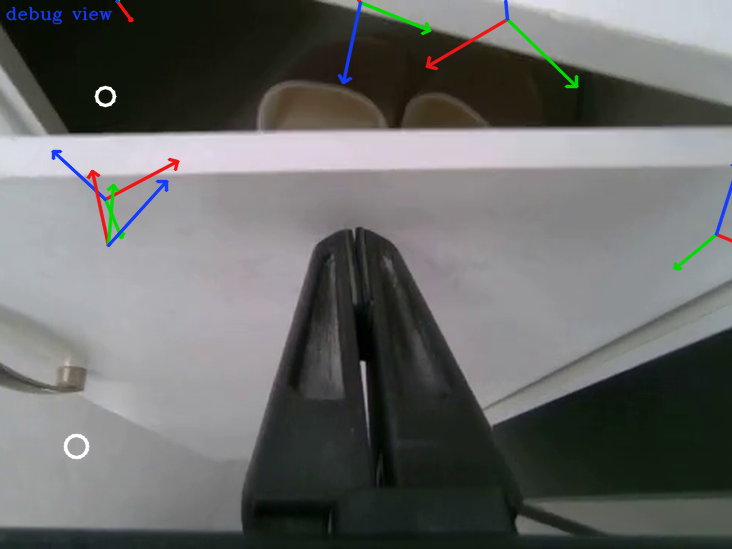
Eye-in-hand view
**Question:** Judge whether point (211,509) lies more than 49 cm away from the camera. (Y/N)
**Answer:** Y

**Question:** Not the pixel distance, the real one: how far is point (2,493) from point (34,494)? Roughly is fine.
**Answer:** 6 cm

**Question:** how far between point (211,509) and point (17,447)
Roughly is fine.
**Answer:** 40 cm

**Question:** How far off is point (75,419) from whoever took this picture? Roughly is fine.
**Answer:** 93 cm

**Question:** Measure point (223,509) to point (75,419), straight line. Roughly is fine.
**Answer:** 35 cm

